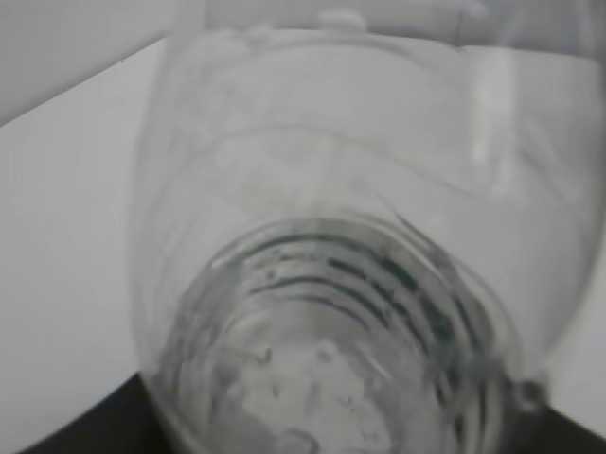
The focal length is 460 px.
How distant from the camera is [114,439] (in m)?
0.078

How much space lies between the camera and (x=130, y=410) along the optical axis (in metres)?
0.084

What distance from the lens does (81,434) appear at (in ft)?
0.233

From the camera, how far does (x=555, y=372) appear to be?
7.62 inches

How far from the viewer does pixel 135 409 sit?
0.087 meters

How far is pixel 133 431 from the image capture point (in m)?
0.086

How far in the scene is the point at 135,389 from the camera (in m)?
0.089

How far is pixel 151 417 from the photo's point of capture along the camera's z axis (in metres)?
0.095
